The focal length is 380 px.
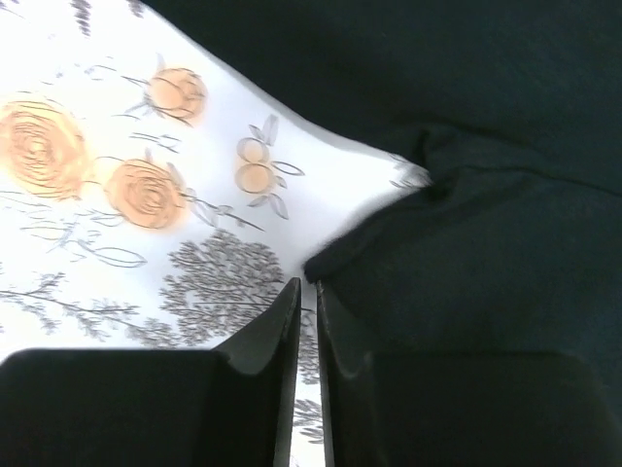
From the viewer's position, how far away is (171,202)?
0.474ft

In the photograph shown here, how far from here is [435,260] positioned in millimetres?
144

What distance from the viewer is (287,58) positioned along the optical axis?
0.124 m

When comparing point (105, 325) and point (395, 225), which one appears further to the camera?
point (105, 325)

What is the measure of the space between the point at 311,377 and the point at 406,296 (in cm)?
6.0

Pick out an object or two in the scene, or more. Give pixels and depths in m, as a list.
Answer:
- covering [117,175]: 0.141 m
- black t-shirt [466,117]: 0.128 m

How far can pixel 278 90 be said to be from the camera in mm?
128

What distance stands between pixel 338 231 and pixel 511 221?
63mm

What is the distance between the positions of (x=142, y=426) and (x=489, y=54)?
135mm

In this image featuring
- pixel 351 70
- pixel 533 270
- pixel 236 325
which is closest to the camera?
pixel 351 70

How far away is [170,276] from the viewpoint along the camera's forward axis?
0.514 feet

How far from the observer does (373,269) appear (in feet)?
0.487

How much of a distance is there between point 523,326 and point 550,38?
10.3 cm

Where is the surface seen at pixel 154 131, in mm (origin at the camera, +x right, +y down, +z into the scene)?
(-56, -37, 134)

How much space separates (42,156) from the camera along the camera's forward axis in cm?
14.0

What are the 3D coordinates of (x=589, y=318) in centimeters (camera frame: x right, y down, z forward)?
(10.9, 3.2, 14.8)

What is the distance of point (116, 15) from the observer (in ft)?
0.396
